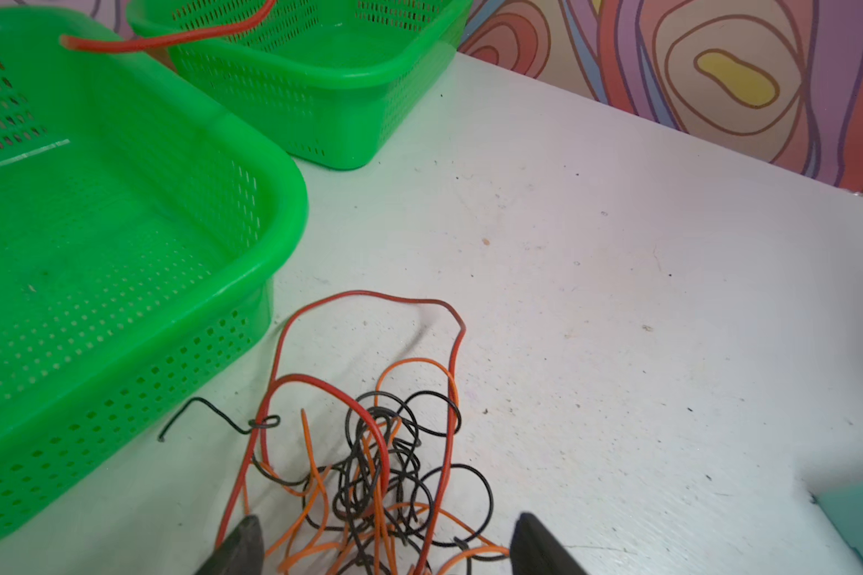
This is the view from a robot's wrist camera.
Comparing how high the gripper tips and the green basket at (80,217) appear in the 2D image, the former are lower.
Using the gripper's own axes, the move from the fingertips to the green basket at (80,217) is 25.2 cm to the left, 2.5 cm up and 24.8 cm forward.
